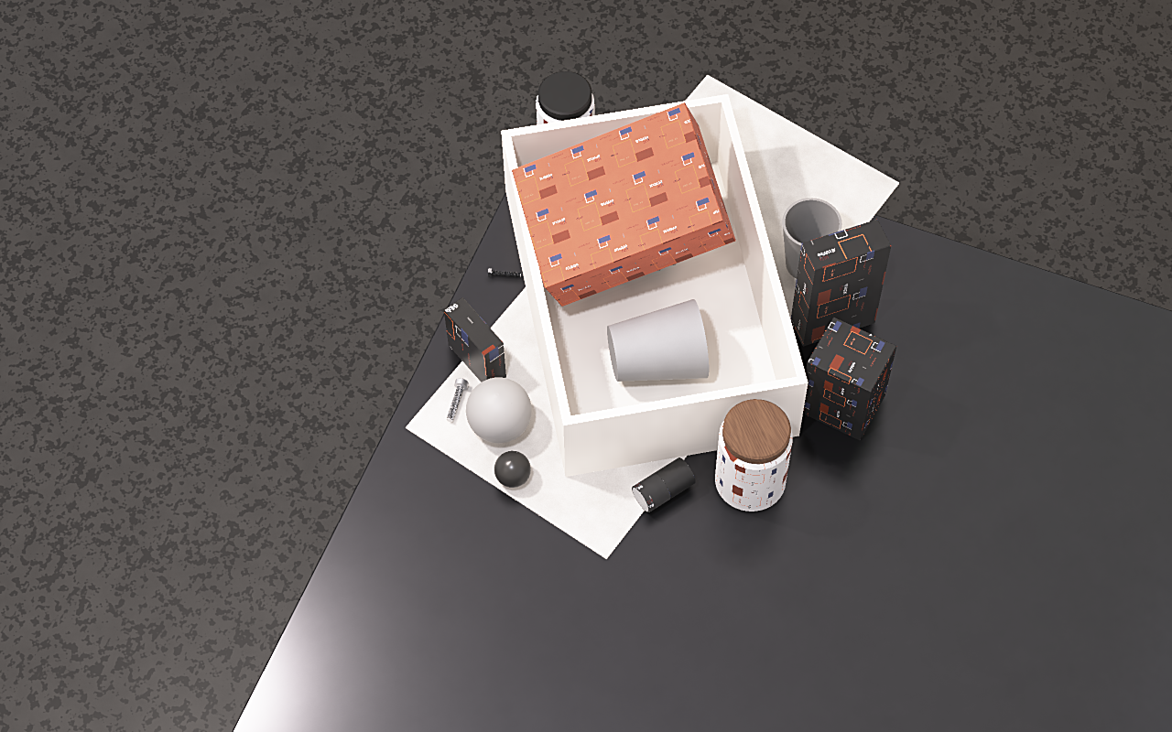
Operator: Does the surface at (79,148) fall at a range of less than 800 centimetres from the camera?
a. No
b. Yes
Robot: b
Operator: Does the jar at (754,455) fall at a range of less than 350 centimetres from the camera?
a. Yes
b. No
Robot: a
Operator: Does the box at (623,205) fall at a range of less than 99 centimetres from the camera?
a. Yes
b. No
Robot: b
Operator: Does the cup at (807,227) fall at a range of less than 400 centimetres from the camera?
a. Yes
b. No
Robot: a
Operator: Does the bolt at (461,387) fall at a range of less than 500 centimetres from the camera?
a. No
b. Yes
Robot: b
